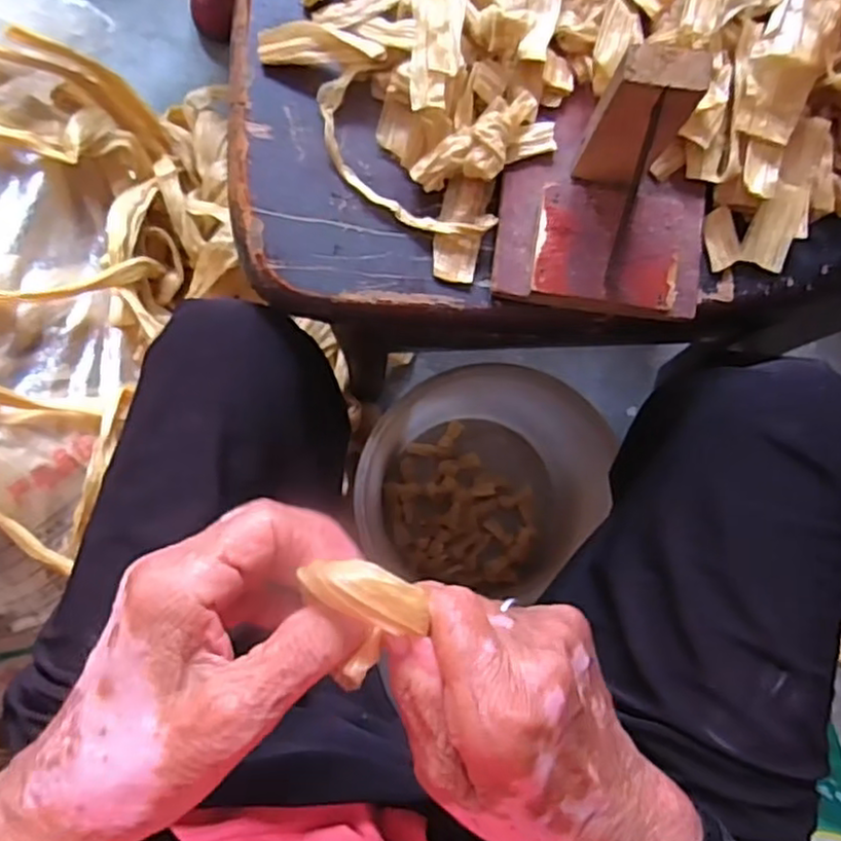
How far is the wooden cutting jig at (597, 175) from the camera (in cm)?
36.0
